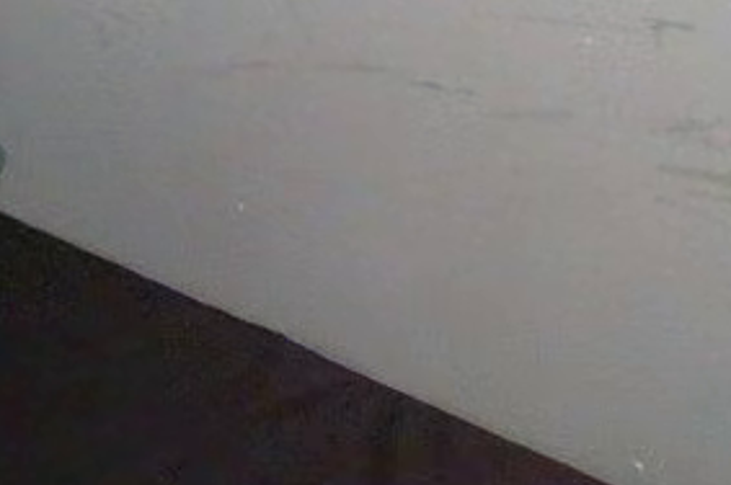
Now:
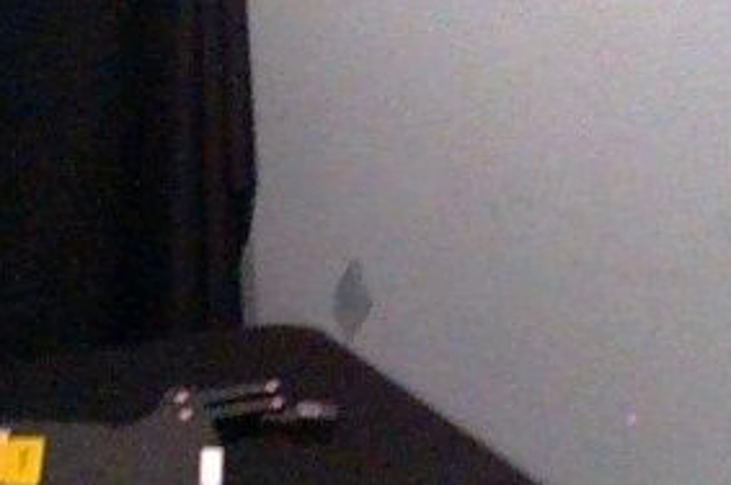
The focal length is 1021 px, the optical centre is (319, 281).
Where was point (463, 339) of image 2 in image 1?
[90, 168]
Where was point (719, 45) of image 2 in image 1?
out of view
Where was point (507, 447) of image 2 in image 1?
[142, 263]
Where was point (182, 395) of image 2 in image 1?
out of view
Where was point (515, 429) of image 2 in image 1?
[147, 244]
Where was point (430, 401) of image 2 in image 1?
[69, 237]
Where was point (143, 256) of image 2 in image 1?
out of view
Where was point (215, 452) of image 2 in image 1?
out of view
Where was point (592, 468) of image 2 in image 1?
[215, 262]
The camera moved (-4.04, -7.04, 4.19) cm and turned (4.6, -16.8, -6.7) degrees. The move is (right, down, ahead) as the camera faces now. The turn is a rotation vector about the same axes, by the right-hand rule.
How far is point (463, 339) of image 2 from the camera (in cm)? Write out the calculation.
Match in image 1: (90, 168)
Lens distortion: small
With the camera's turn undone = (90, 168) rotated by (-4.6, 16.8, 6.7) degrees = (403, 244)
Parallax in y = 244 - 339 = -95 px
Pixels from centre = 244 - 281 = -37 px
Depth = (focal length * move down - pixels from centre * move ahead) / parallax = (1021 * (-7.04) - (-37) * 4.19) / (-95) = (-7187.84 - (-155.03)) / (-95) = -7032.81 / (-95) = 74.0 cm
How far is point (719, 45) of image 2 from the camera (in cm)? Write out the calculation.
Match in image 1: out of view, so can't triangulate
Estimated depth ≈ 49.9 cm
